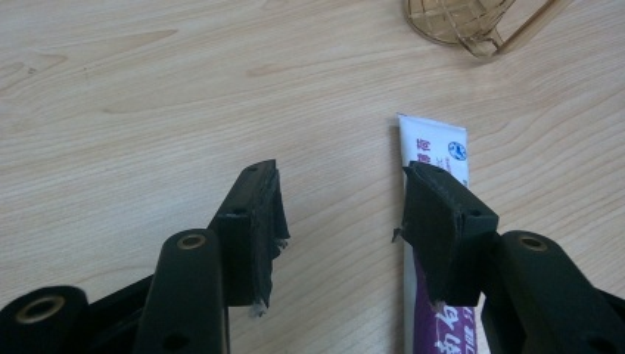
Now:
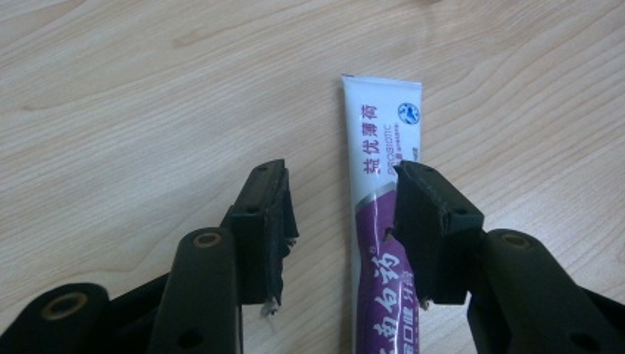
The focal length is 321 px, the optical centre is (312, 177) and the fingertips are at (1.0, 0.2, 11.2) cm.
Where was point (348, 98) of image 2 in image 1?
[404, 132]
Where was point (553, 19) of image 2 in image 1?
[575, 91]
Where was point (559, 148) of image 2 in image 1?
[592, 198]
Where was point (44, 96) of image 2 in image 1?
[125, 103]
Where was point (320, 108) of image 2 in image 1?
[375, 140]
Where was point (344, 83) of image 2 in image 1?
[399, 120]
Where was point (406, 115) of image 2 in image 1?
[455, 152]
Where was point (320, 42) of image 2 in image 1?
[376, 86]
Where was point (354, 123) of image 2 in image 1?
[410, 152]
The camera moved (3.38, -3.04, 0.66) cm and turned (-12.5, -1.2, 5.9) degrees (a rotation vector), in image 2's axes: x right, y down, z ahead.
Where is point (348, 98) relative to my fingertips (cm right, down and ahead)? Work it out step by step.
In image 1: (404, 132)
Lens distortion: small
With the camera's turn undone = (404, 132) rotated by (12.5, 1.2, -5.9) degrees = (408, 46)
Disparity in x = 408 - 348 = 60 px
Pixels from centre = 408 - 312 = 96 px
Depth = (focal length × move right - pixels from centre × move ahead) / disparity = (321 × 3.38 - 96 × 0.66) / 60 = (1084.98 - 63.36) / 60 = 1021.62 / 60 = 17.0 cm
Right of the camera = (x - centre x) × depth / focal length = (348 - 312) × 17.0 / 321 = 1.9 cm
Down from the camera = (y - centre y) × depth / focal length = (98 - 177) × 17.0 / 321 = -4.2 cm
From the fingertips = (right, down, depth) - fingertips = (1.9, -4.2, 17.0) - (1.0, 0.2, 11.2) = (0.9, -4.4, 5.8) cm
Is that point where the fingertips would close? no
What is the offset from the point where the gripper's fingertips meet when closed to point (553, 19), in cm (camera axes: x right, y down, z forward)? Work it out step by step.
In image 1: (575, 91)
Lens distortion: small
With the camera's turn undone = (575, 91) rotated by (12.5, 1.2, -5.9) degrees = (598, -24)
Disparity in x = 598 - 553 = 45 px
Pixels from centre = 598 - 312 = 286 px
Depth = (focal length × move right - pixels from centre × move ahead) / disparity = (321 × 3.38 - 286 × 0.66) / 45 = (1084.98 - 188.76) / 45 = 896.22 / 45 = 19.9 cm
Right of the camera = (x - centre x) × depth / focal length = (553 - 312) × 19.9 / 321 = 14.9 cm
Down from the camera = (y - centre y) × depth / focal length = (19 - 177) × 19.9 / 321 = -9.8 cm
From the fingertips = (right, down, depth) - fingertips = (14.9, -9.8, 19.9) - (1.0, 0.2, 11.2) = (13.9, -10.0, 8.7) cm
Is that point where the fingertips would close? no
